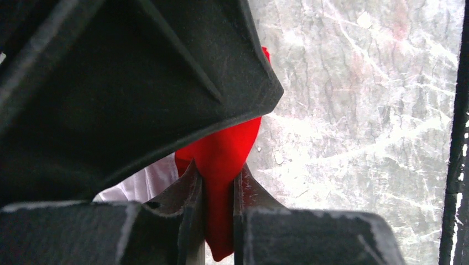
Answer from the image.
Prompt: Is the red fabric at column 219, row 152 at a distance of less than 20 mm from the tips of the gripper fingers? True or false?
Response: False

